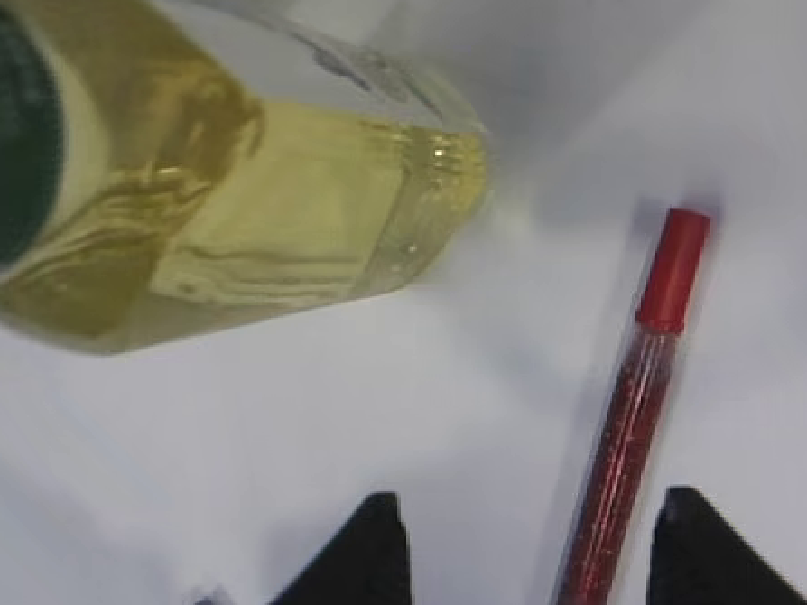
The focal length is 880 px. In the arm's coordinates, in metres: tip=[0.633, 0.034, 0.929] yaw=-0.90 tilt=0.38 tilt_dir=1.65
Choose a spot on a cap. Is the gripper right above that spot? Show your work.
Cap: pixel (663, 307)
Going straight down, the gripper lands at: (662, 327)
Gap right in the picture ~ -0.001 m
Gap up in the picture ~ 0.006 m
Picture right, in the arm's axes = (cos(yaw), sin(yaw)) = (cos(-0.90), sin(-0.90)) = (0.622, -0.783)
Picture up, in the arm's axes = (-sin(yaw), cos(yaw)) = (0.783, 0.622)
Move = gap right * picture right + gap up * picture up = -0.001 * (0.622, -0.783) + 0.006 * (0.783, 0.622) = (0.004, 0.005) m
Goal = tip + move = (0.633, 0.034) + (0.004, 0.005) = (0.637, 0.039) m
Length of the move = sqrt(0.004**2 + 0.005**2) = 0.006 m
Lined up (within 0.02 m)? 0.006 < 0.02, so yes
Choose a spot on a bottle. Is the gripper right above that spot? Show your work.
Bottle: pixel (181, 163)
Going straight down, the gripper lands at: (662, 327)
Gap right in the picture ~ -0.062 m
Gap up in the picture ~ 0.046 m
Picture right, in the arm's axes = (cos(yaw), sin(yaw)) = (cos(-0.90), sin(-0.90)) = (0.622, -0.783)
Picture up, in the arm's axes = (-sin(yaw), cos(yaw)) = (0.783, 0.622)
Move = gap right * picture right + gap up * picture up = -0.062 * (0.622, -0.783) + 0.046 * (0.783, 0.622) = (-0.003, 0.077) m
Goal = tip + move = (0.633, 0.034) + (-0.003, 0.077) = (0.630, 0.111) m
Length of the move = sqrt((-0.003)**2 + 0.077**2) = 0.077 m
Lined up (within 0.02 m)? 0.077 >= 0.02, so no
